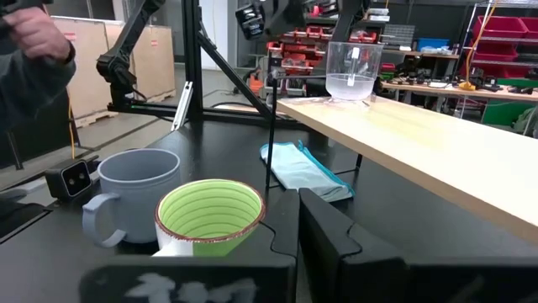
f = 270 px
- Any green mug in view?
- yes
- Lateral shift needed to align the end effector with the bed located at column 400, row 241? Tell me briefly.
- I don't see the bed anywhere in the frame.
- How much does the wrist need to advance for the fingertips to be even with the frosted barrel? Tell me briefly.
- There isn't a frosted barrel in this view.
